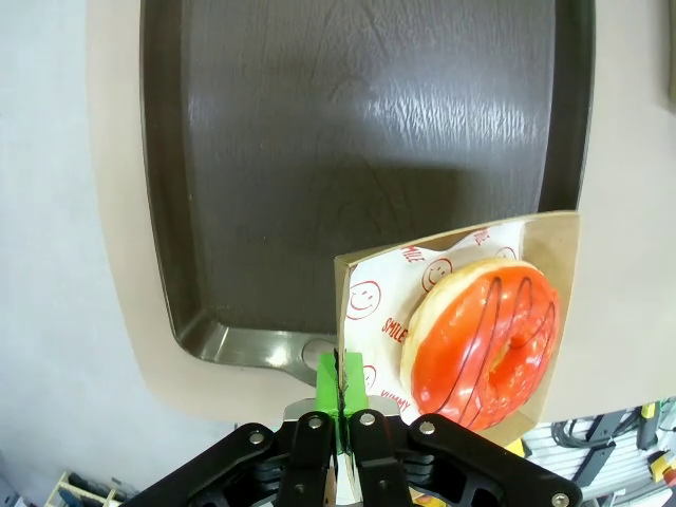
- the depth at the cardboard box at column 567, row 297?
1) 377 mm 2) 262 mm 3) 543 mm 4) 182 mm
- 4)
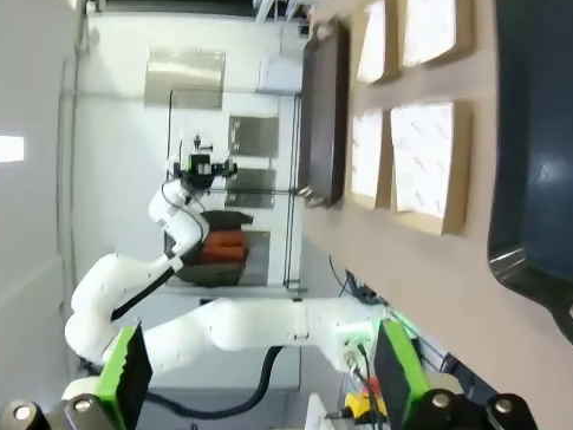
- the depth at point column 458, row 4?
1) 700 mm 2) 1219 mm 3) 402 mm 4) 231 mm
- 3)
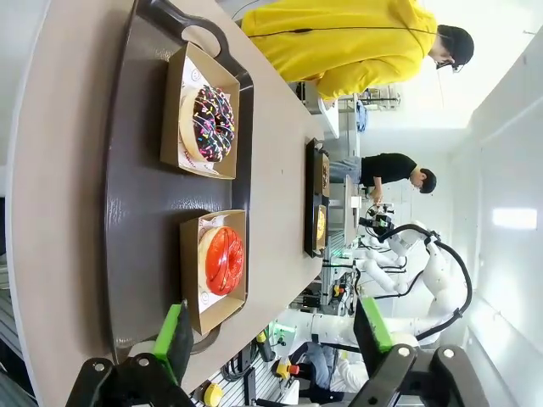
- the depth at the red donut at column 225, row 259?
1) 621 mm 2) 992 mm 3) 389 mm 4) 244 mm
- 3)
